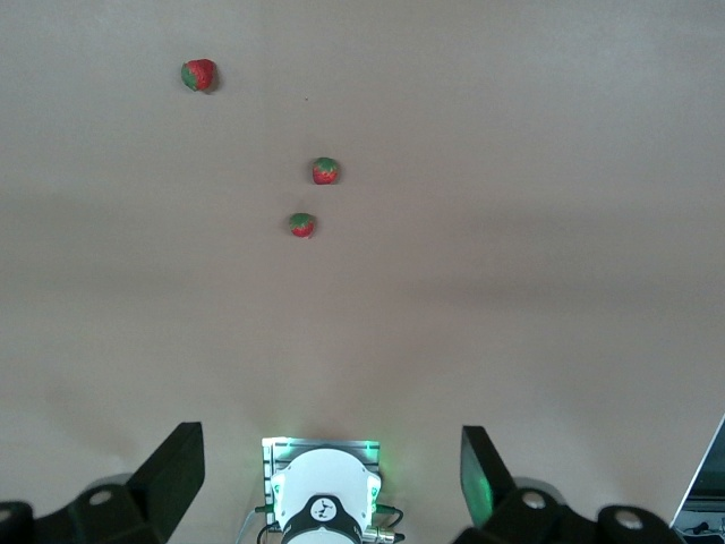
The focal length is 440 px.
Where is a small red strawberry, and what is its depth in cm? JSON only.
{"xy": [197, 73], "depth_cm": 49.2}
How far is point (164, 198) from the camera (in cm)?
57.2
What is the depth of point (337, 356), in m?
0.670
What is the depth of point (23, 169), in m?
0.553
